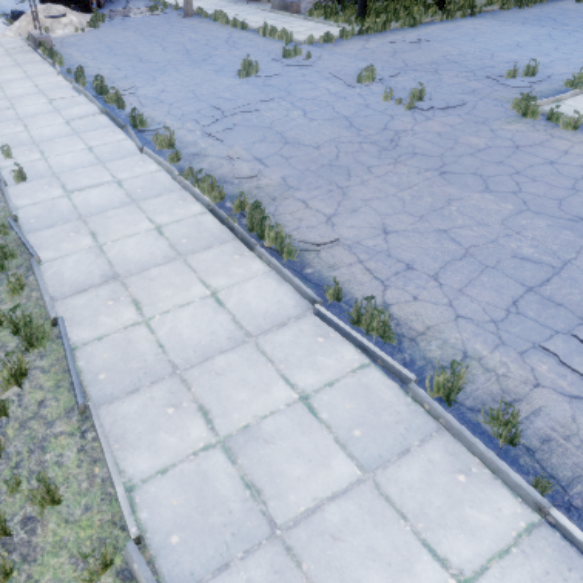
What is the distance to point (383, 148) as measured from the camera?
10713 mm

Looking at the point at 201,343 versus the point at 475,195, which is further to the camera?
the point at 475,195

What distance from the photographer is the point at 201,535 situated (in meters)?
4.44

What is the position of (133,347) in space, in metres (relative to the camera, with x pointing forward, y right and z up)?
(5.94, -1.95, -0.67)

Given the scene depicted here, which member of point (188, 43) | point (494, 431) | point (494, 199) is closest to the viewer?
point (494, 431)

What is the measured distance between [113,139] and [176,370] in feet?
23.9

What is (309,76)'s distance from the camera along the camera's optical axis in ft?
48.7

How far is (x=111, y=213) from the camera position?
8.26m

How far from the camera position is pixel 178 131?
11205mm

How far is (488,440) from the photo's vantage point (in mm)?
5414

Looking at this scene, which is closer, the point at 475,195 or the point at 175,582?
the point at 175,582

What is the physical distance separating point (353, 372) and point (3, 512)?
375cm

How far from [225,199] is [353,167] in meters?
2.82

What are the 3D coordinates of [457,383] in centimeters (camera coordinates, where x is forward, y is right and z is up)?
(540, 158, -86)

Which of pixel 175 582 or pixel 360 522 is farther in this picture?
pixel 360 522

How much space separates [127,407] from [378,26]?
19322 mm

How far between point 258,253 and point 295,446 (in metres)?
3.15

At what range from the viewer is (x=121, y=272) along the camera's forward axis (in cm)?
703

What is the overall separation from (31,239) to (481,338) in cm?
671

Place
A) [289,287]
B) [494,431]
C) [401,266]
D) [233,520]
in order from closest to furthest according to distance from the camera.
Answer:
[233,520] → [494,431] → [289,287] → [401,266]

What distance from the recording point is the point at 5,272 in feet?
22.5

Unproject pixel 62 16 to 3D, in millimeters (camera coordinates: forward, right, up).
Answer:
(20115, -10597, 12780)

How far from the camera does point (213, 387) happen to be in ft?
18.4
